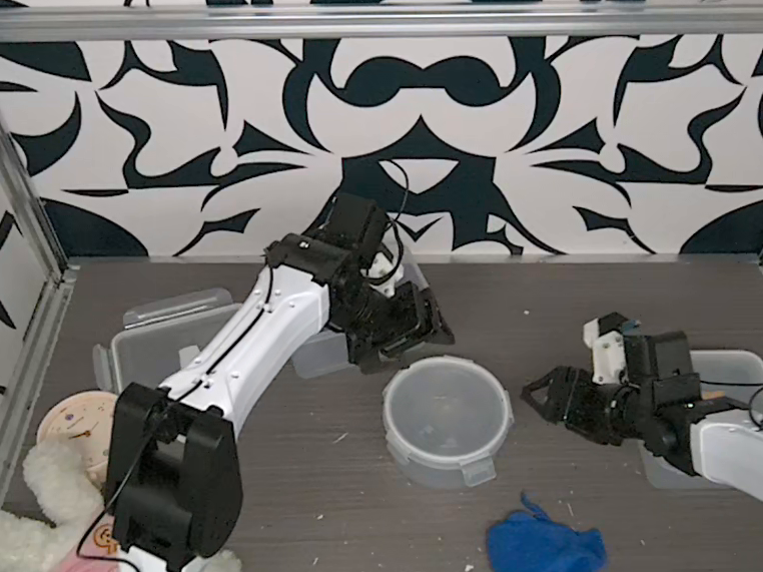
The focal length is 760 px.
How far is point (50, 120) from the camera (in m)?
1.070
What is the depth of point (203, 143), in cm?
110.2
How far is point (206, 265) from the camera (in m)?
1.241
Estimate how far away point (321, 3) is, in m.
0.945
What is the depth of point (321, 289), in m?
0.677
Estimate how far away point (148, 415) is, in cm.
56.2
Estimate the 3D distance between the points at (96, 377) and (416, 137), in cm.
56.4
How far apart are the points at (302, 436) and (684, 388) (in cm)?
49.6
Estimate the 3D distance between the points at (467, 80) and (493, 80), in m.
0.036
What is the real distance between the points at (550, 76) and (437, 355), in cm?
40.9
